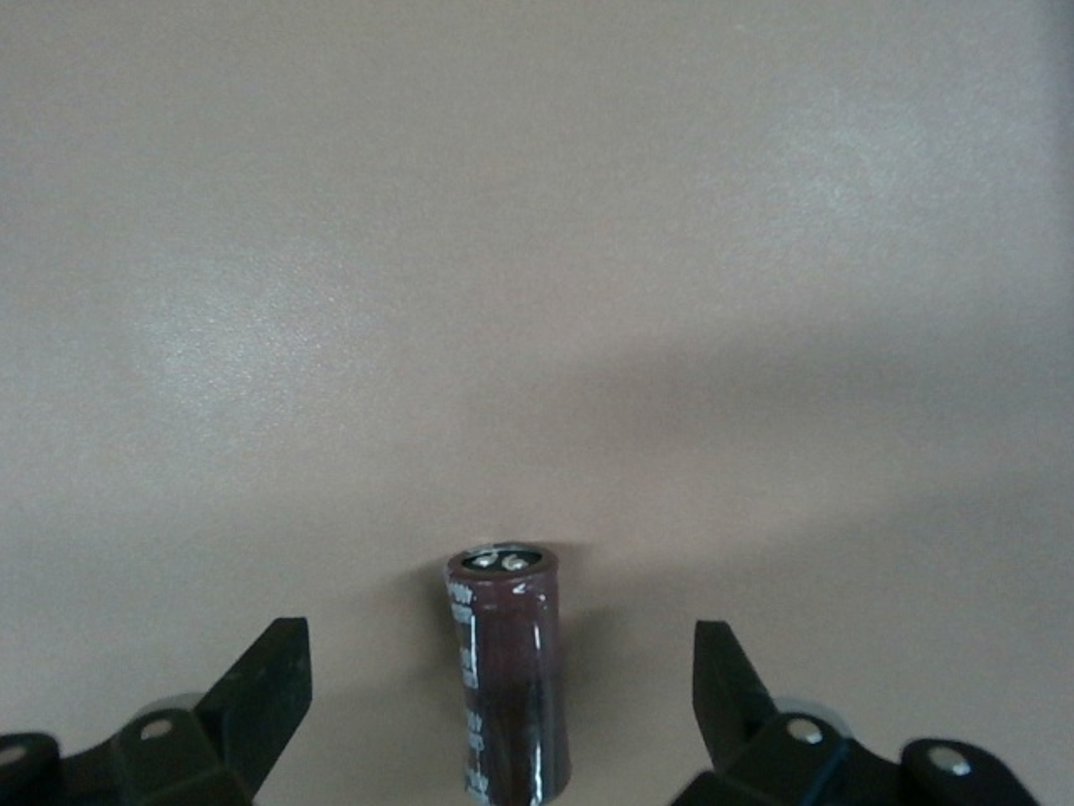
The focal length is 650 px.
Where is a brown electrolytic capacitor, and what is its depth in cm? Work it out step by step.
Pixel: (505, 665)
Opposite edges: (462, 677), (563, 671)
Apparent span = √((563 - 462)² + (677 - 671)²) = 101 px
Physical span ≈ 2.6 cm
Depth = focal length × physical span / apparent span = 650 × 2.6 / 101 = 16.7 cm
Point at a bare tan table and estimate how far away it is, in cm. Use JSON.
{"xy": [537, 252], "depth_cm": 17.9}
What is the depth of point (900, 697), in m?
0.187
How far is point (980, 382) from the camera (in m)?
0.180
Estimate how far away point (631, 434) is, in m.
0.183
